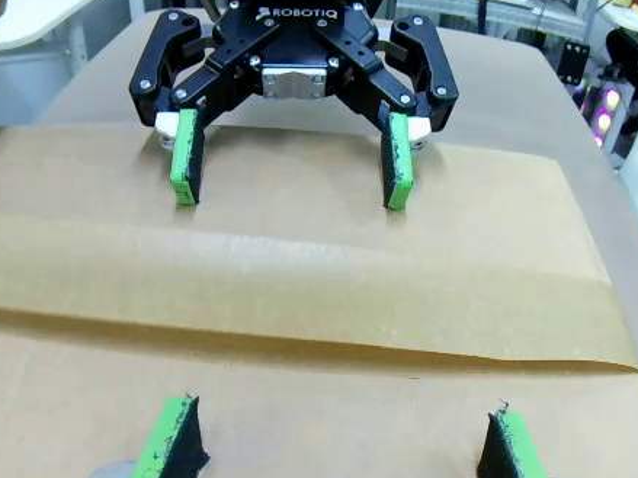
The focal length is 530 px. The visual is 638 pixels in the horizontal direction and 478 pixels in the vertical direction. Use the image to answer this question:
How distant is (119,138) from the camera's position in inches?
10.39

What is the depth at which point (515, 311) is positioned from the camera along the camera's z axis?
188 mm

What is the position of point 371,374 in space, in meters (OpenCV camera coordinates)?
(0.017, 0.043, 0.165)

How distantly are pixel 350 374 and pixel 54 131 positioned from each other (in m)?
0.219

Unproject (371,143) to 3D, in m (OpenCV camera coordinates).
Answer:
(0.027, -0.050, 0.269)

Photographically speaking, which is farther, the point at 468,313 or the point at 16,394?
the point at 468,313

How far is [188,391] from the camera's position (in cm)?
15.3

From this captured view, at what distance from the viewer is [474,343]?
17.7 centimetres

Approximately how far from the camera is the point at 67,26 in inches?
36.28

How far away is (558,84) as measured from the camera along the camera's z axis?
0.613m

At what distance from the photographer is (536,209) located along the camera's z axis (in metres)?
0.237

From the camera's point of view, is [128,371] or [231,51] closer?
[128,371]

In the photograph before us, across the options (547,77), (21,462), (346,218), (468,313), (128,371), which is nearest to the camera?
(21,462)

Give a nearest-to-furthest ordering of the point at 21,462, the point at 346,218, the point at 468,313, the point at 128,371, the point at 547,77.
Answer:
1. the point at 21,462
2. the point at 128,371
3. the point at 468,313
4. the point at 346,218
5. the point at 547,77

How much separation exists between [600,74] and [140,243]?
7.434 feet

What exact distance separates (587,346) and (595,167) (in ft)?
1.177

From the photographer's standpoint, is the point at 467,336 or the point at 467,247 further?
the point at 467,247

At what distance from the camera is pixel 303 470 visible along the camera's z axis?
0.442ft

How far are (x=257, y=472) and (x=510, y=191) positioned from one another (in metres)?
0.180

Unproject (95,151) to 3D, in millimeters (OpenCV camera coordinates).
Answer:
(-116, -47, 256)

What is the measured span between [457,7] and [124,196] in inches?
56.98

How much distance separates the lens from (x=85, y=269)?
0.192 meters

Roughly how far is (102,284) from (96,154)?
96 millimetres
